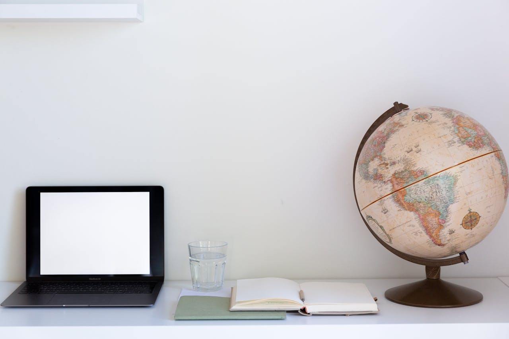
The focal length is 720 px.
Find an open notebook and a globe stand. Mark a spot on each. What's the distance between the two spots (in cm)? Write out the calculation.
Open notebook: at (300, 292), depth ~ 143.7 cm
Globe stand: at (432, 280), depth ~ 143.8 cm
Gap across the image ~ 26.7 cm
Depth gap = 143.8 - 143.7 = 0.1 cm
Total distance = sqrt(gap across the image**2 + depth gap**2) = sqrt(26.7**2 + 0.1**2) = 26.7 cm
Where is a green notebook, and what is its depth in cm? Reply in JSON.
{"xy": [216, 309], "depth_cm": 135.9}
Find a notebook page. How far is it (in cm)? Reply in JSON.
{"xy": [339, 295], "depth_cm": 140.4}
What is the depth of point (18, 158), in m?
1.572
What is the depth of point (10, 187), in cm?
157.4
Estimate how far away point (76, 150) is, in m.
1.573
